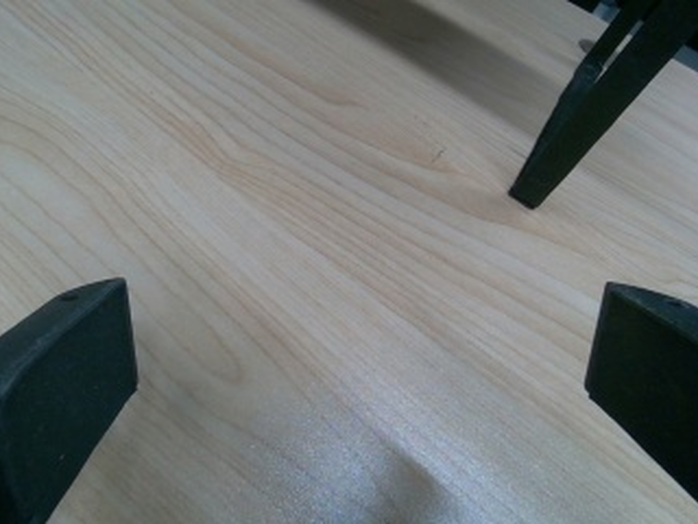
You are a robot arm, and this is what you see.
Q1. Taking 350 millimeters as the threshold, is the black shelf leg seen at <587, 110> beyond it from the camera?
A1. Nope

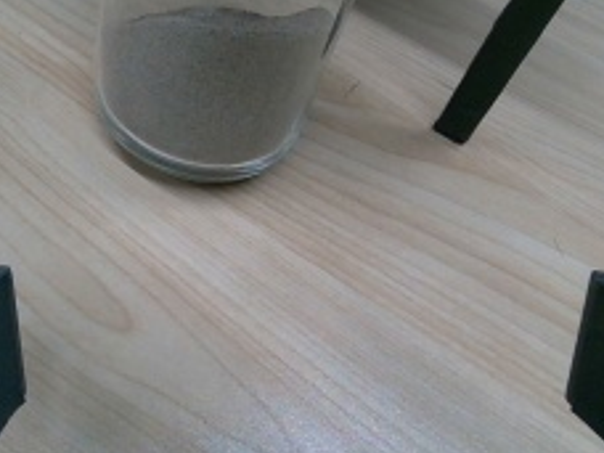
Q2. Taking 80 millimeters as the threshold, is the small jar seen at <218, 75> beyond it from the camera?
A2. Yep

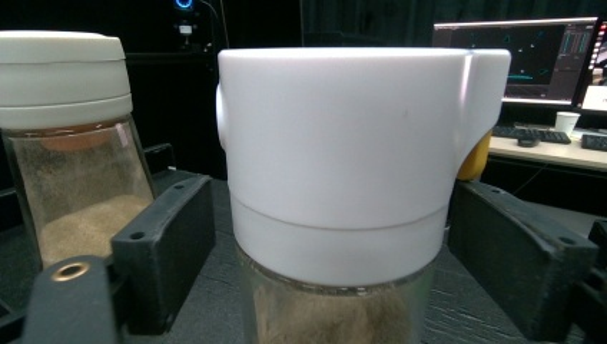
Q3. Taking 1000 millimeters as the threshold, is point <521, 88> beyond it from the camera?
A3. Yep

